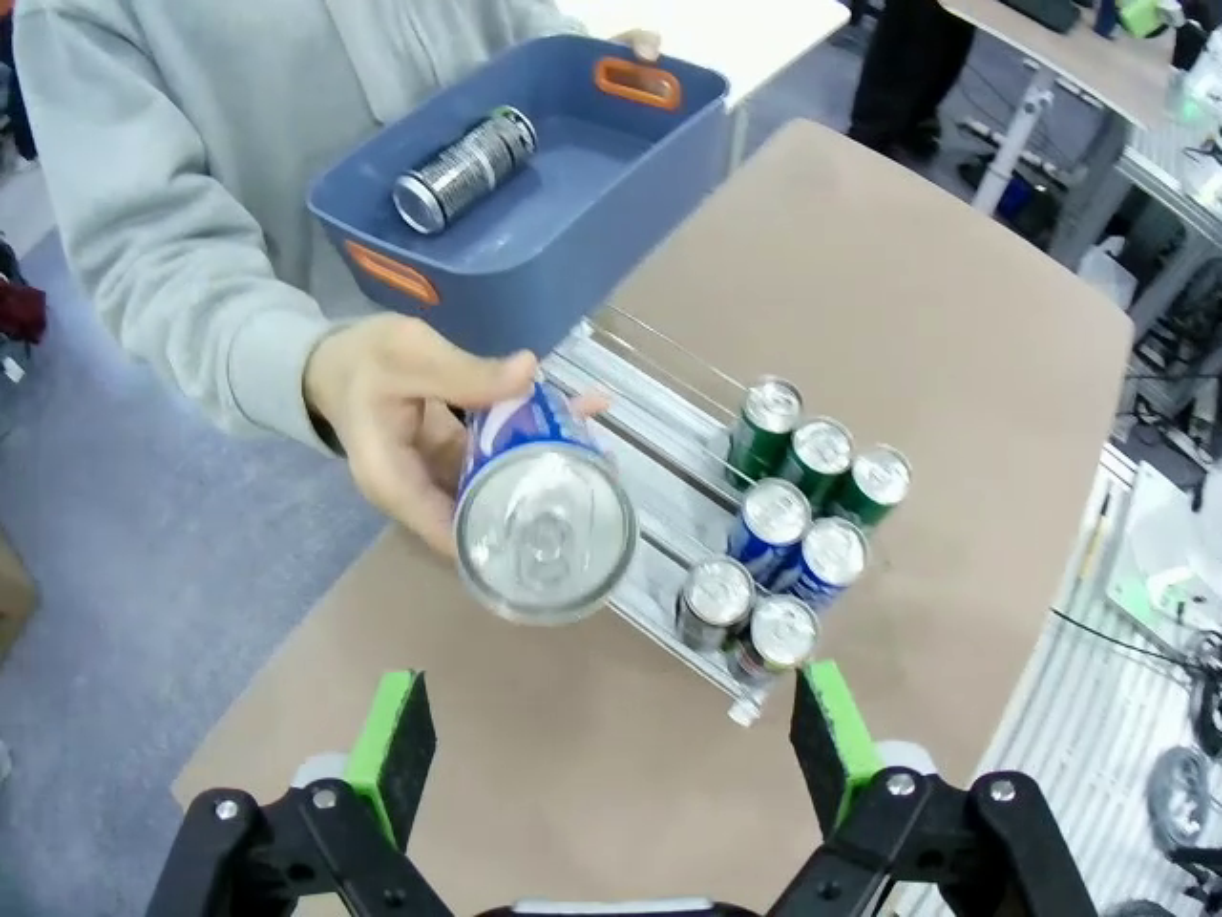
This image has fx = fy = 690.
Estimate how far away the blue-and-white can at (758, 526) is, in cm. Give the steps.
Physical span: about 4.9 cm
Opposite edges: (737, 516), (796, 544)
Span in the image = sqrt((796 - 737)^2 + (544 - 516)^2) = 65 px
Distance = focal length * physical span / span in the image = 690 * 4.9 / 65 = 52.0 cm
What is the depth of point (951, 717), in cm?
56.4
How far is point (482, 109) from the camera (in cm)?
50.7
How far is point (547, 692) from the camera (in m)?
0.580
